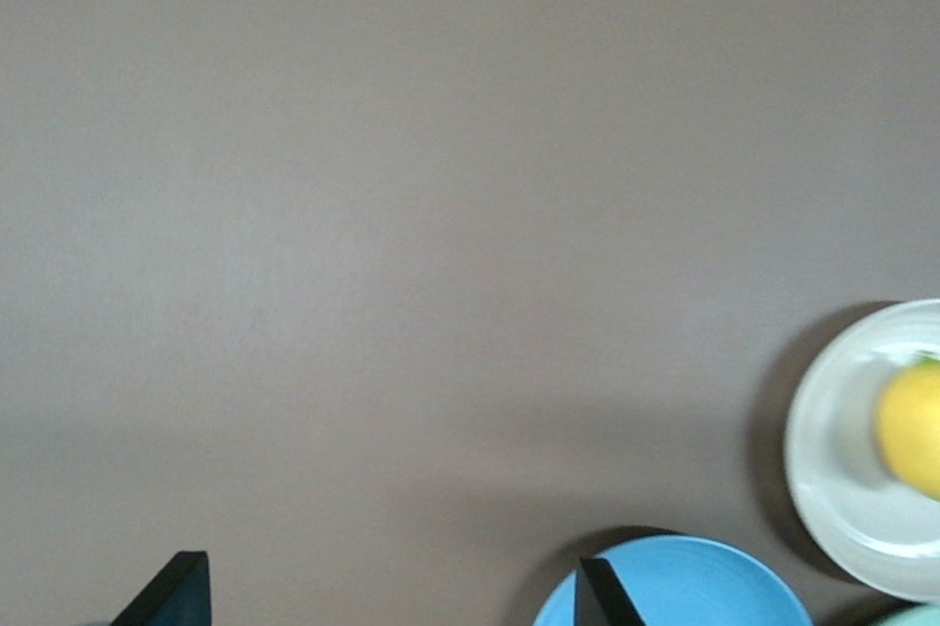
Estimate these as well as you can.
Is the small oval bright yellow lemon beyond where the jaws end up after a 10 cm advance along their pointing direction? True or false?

True

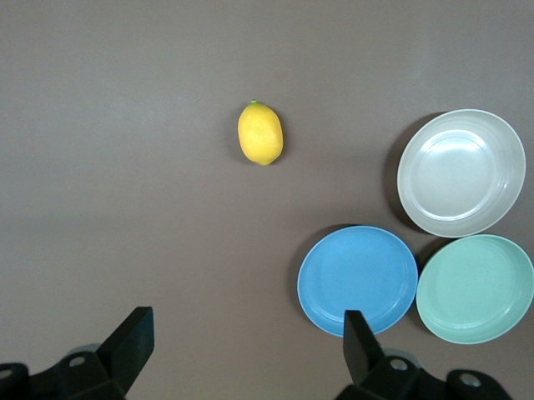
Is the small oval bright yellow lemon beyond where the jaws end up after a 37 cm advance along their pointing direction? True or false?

False

